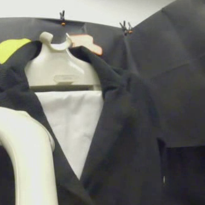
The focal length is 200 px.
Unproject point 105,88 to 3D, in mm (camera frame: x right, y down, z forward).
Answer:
(8, -29, 357)

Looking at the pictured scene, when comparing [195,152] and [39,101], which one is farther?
[195,152]

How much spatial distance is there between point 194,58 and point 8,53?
0.798m

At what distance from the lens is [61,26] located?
0.982 m

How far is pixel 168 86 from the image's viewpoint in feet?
2.938

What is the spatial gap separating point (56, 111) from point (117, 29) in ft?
3.482

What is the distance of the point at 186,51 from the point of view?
0.788 m

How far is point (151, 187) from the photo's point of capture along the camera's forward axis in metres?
0.334

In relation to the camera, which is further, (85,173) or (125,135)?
(125,135)

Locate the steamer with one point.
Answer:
(31, 187)

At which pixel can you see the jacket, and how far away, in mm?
[120, 156], 324 mm

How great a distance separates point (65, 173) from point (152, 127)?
0.213 meters

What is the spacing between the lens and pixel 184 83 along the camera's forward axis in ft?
2.655

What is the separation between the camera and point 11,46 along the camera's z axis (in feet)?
2.510

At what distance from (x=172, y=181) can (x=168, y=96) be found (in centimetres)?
48.9

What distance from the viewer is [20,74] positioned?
289mm

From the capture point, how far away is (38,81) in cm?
32.1

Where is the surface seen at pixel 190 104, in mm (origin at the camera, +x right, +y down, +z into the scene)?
(386, -7, 776)

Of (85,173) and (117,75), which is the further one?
(117,75)
